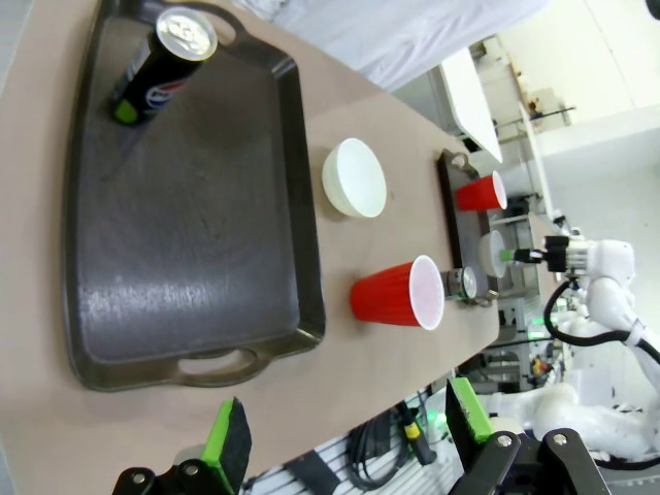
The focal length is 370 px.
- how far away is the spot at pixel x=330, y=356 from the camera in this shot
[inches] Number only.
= 18.4
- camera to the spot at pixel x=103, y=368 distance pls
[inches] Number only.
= 9.8
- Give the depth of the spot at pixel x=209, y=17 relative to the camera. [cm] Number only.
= 36.6
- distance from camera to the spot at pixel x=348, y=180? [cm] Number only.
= 47.7
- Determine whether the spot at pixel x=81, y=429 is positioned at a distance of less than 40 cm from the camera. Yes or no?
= yes
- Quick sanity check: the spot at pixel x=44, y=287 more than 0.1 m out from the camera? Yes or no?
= yes
